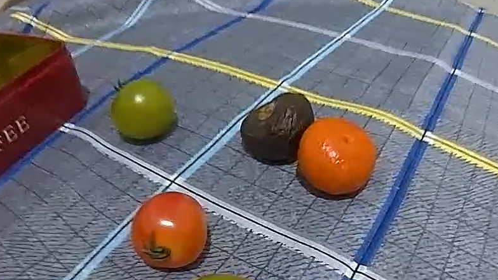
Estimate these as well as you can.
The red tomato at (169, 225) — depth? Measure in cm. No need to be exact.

15 cm or so.

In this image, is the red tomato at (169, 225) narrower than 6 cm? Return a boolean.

true

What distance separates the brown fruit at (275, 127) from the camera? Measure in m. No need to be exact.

About 0.19 m.

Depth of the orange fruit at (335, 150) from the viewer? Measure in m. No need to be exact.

It's 0.17 m away.

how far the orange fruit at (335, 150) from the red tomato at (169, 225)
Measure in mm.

It's about 81 mm.

